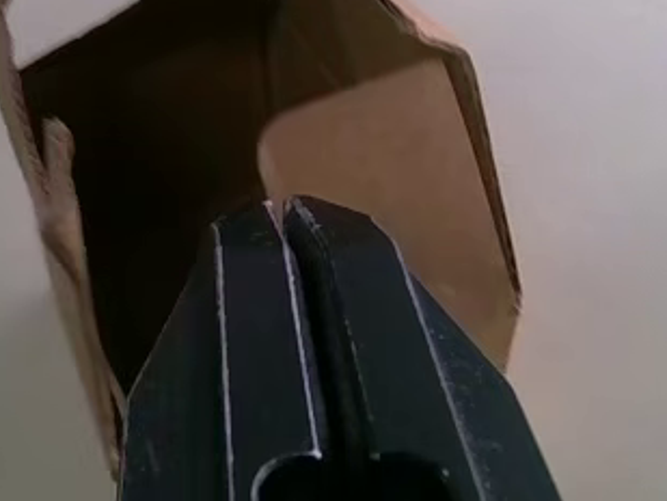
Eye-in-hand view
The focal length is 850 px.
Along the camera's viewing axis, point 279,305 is seven centimetres out.
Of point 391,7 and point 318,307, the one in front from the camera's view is point 318,307.
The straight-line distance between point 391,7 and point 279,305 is seven centimetres.
